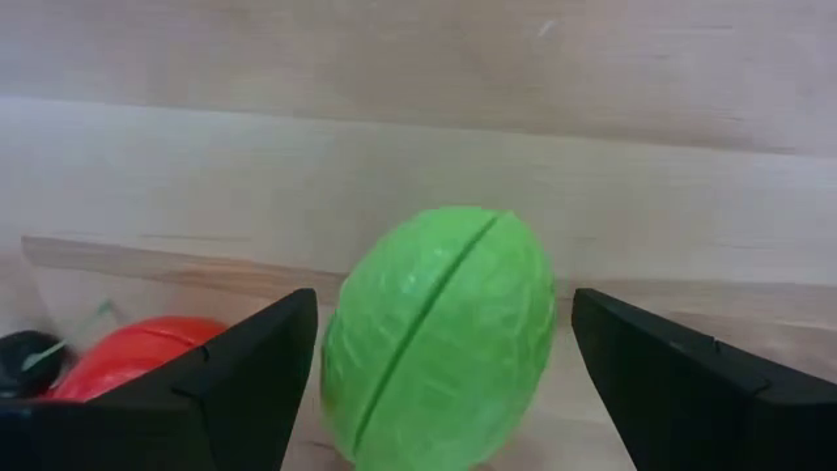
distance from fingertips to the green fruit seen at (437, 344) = 0.03 meters
